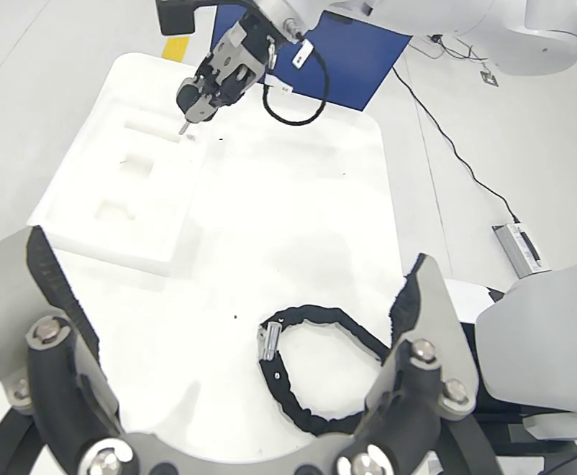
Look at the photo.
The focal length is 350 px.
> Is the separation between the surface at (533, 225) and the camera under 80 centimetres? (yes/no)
No.
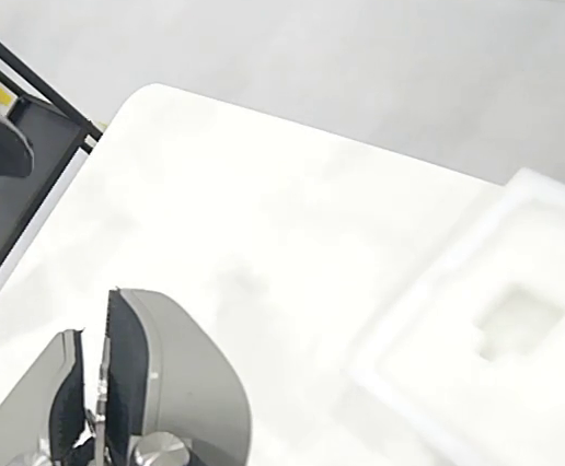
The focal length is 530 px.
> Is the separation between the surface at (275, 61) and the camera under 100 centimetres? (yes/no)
No.
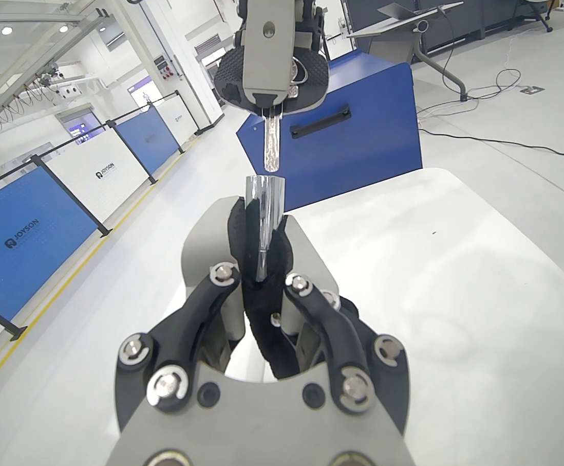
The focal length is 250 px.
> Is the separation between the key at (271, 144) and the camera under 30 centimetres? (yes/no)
Yes.
